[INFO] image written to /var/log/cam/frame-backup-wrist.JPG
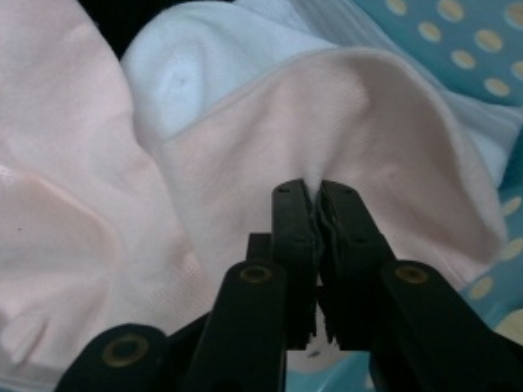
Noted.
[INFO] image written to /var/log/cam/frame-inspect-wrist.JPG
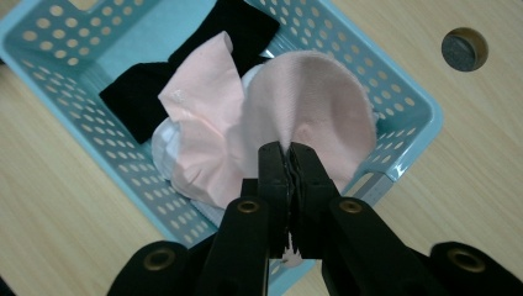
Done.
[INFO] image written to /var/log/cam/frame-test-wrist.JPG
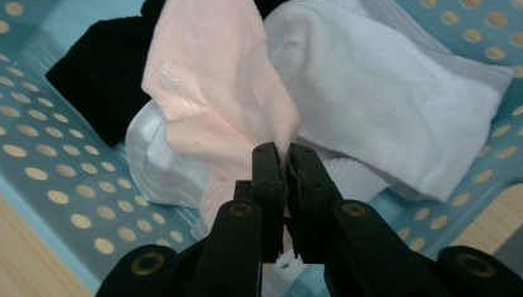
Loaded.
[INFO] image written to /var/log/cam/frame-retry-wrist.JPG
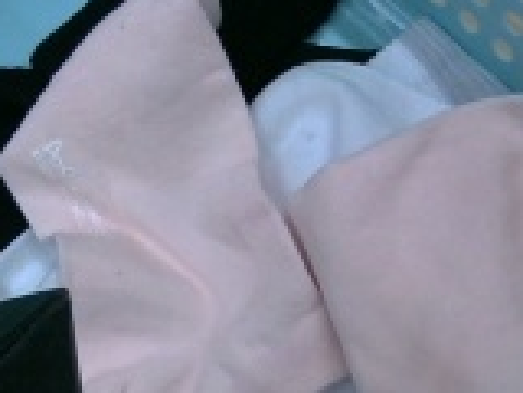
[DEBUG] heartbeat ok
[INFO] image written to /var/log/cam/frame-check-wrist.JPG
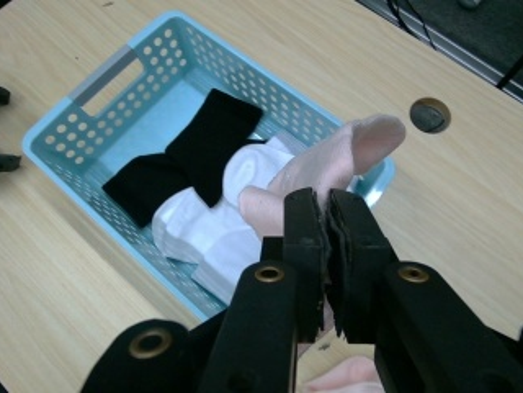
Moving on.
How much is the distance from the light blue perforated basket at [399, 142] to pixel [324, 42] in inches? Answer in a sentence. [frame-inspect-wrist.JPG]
The light blue perforated basket at [399, 142] and pixel [324, 42] sit about 4 inches from each other.
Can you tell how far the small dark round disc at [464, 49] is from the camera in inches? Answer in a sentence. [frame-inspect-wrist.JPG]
Along the camera's viewing axis, the small dark round disc at [464, 49] is 12 inches out.
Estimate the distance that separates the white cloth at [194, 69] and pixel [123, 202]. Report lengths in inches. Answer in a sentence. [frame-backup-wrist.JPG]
Measured point to point, the white cloth at [194, 69] and pixel [123, 202] are 2 inches apart.
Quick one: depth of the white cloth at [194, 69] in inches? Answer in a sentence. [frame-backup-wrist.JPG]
Judging by eye, the white cloth at [194, 69] is 5 inches from the camera.
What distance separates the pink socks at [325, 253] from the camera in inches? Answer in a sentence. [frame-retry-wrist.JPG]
Along the camera's viewing axis, the pink socks at [325, 253] are 8 inches out.
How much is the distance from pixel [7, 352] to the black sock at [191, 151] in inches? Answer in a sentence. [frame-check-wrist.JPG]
The black sock at [191, 151] lies at a distance from pixel [7, 352] of about 11 inches.
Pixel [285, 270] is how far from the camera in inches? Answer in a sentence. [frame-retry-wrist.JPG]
The photo places pixel [285, 270] at a depth of 8 inches.
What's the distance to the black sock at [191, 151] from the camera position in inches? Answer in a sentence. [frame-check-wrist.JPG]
The black sock at [191, 151] lies at roughly 16 inches from the camera.
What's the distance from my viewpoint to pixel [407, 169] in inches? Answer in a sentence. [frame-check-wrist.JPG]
The camera's distance to pixel [407, 169] comes out to 15 inches.
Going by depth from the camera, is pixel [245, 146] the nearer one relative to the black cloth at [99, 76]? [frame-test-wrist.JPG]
yep
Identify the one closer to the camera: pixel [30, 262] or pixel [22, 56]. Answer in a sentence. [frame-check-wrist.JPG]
Looking at pixel [30, 262] and pixel [22, 56], what sits nearer the lens is pixel [30, 262].
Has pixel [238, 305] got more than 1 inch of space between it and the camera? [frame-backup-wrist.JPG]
yep
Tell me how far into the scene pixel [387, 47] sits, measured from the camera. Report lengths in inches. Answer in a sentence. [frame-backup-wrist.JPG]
From where the picture was taken, pixel [387, 47] is about 6 inches away.
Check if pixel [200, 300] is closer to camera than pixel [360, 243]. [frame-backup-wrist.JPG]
nope
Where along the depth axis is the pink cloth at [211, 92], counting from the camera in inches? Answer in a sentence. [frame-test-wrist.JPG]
From where the picture was taken, the pink cloth at [211, 92] is about 6 inches away.
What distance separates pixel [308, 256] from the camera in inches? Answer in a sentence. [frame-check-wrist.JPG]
Pixel [308, 256] appears at a camera distance of 3 inches.
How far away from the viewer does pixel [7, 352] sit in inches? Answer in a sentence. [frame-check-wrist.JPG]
Along the camera's viewing axis, pixel [7, 352] is 15 inches out.
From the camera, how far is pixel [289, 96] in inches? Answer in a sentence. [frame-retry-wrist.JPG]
The z-distance from the camera to pixel [289, 96] is 9 inches.
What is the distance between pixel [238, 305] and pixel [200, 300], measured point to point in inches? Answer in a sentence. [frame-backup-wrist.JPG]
Going straight from pixel [238, 305] to pixel [200, 300] covers 3 inches.
